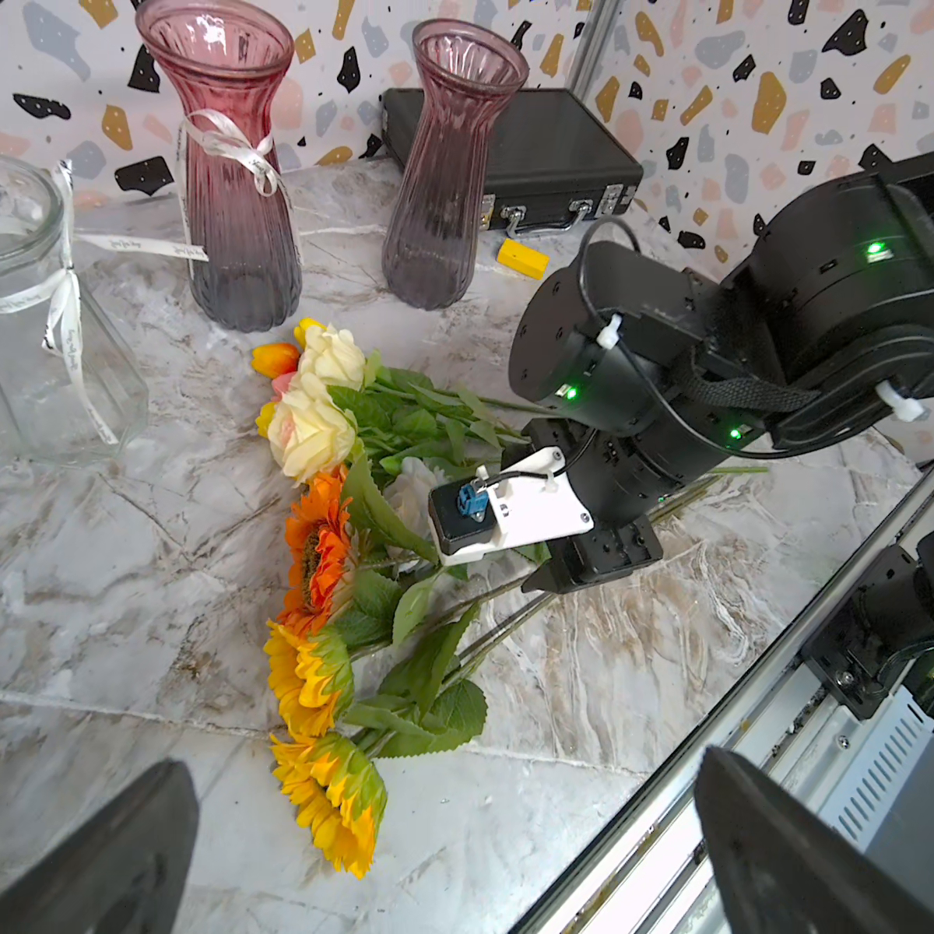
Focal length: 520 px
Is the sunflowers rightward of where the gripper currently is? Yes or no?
No
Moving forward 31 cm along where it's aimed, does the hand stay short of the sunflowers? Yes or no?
No
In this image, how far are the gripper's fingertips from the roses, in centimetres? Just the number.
31.1
